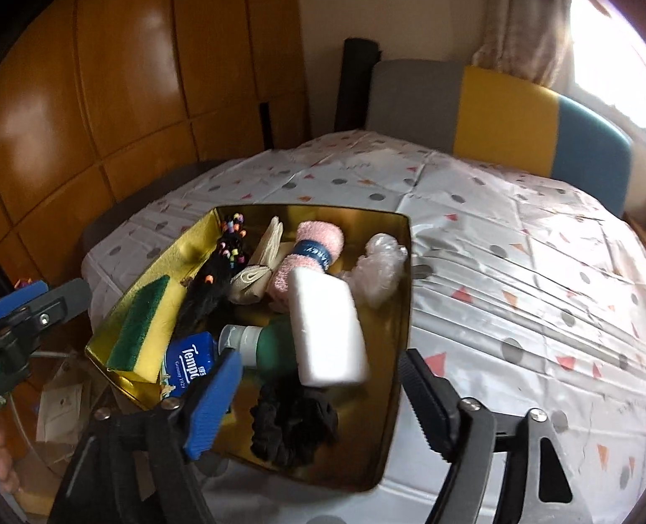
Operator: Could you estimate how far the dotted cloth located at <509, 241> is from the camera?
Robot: Estimated at 33.5 cm.
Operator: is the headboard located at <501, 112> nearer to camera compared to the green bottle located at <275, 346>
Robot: no
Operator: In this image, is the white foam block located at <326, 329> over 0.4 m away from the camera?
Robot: no
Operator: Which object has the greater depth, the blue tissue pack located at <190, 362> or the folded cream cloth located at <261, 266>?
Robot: Farther: the folded cream cloth
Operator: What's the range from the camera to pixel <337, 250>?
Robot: That's 28.2 cm.
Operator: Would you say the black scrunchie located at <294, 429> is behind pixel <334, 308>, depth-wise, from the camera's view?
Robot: no
